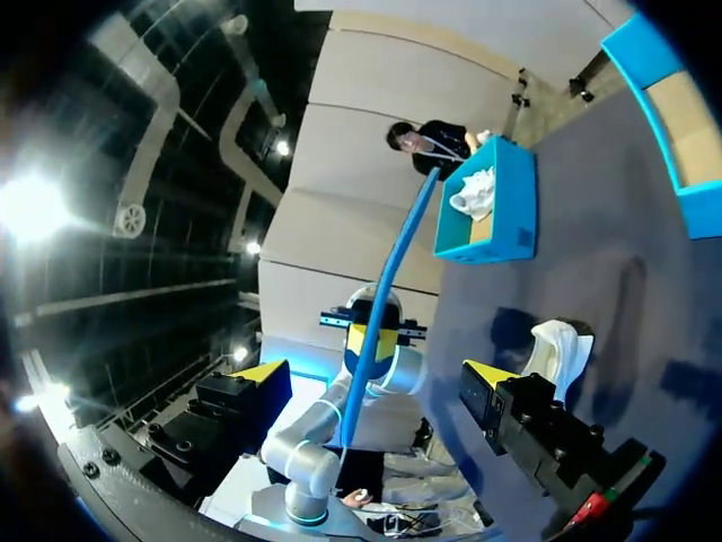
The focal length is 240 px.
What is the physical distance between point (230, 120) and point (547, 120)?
16.584 ft

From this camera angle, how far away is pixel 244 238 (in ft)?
16.157

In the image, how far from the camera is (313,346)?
211.3 centimetres

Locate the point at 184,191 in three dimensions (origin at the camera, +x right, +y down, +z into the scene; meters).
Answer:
(-3.405, -1.530, 2.980)

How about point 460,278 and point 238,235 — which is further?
point 238,235

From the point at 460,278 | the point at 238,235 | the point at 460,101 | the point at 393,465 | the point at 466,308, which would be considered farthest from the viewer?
the point at 238,235

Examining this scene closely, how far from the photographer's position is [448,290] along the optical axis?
97.3cm

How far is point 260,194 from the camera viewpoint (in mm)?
4798

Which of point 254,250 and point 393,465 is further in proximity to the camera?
point 254,250

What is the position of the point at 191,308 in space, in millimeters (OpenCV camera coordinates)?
(-3902, 654, 3863)

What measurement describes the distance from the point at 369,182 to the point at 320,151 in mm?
513

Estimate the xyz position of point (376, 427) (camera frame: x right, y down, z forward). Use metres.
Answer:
(-0.003, 1.583, 2.163)

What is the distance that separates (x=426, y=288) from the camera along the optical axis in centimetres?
185.2

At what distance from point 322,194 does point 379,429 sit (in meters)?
2.412

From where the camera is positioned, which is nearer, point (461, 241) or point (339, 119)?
point (461, 241)

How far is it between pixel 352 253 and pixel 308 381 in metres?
1.206

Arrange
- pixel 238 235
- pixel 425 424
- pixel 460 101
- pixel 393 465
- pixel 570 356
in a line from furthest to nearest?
pixel 238 235 > pixel 425 424 > pixel 460 101 > pixel 393 465 > pixel 570 356

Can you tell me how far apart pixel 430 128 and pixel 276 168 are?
4467 mm

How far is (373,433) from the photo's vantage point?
2.162m

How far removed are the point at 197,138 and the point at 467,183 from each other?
4.609m

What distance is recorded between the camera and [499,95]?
1507 millimetres

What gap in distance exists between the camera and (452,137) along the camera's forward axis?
54.29 inches

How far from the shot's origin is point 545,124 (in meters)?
1.220
